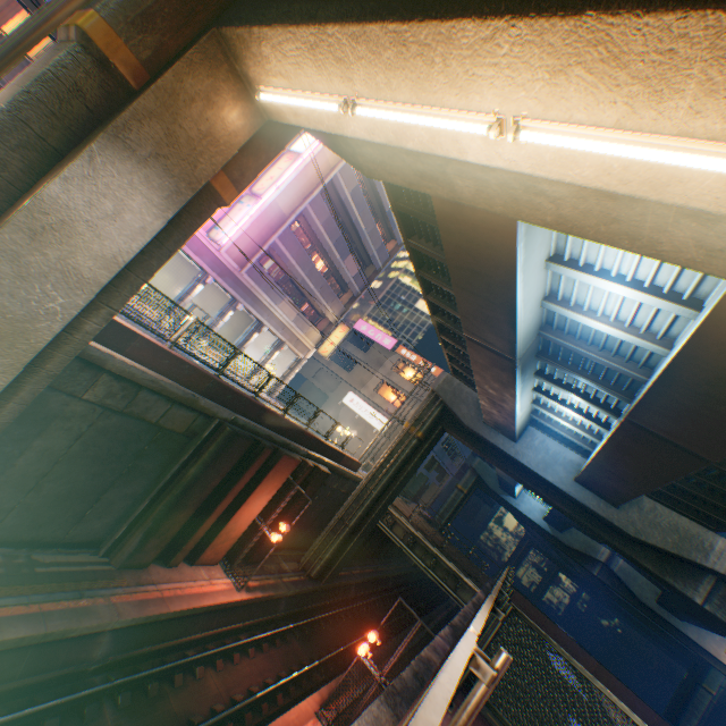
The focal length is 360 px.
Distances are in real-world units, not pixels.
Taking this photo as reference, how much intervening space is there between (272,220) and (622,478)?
2275 cm

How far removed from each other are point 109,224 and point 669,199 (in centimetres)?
768

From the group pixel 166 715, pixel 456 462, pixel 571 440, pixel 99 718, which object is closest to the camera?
pixel 99 718

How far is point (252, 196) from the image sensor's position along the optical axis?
67.1 ft

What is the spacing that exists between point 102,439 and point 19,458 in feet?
5.92

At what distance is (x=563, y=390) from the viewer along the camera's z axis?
14.4 m

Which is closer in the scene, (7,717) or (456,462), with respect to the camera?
(7,717)

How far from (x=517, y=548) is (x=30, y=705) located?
88275mm

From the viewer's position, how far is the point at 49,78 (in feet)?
17.0

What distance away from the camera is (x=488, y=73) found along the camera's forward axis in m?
3.57

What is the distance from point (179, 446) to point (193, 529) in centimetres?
409

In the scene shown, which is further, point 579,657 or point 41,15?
point 579,657

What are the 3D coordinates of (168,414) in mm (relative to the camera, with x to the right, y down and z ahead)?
(-6385, 1694, 11914)

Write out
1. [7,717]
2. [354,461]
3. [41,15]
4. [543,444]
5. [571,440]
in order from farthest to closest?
[354,461], [543,444], [571,440], [7,717], [41,15]

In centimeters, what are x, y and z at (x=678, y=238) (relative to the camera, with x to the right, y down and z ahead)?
(374, -147, 430)

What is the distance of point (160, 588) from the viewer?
13.1 m

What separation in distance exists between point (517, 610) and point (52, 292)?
861 cm

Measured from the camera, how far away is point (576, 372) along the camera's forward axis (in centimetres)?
1287

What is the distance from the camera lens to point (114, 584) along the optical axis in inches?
463

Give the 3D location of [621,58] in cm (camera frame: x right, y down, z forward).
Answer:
(200, -236, 281)

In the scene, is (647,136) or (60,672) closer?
(647,136)

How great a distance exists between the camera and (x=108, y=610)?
10.9m

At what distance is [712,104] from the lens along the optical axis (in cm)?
268
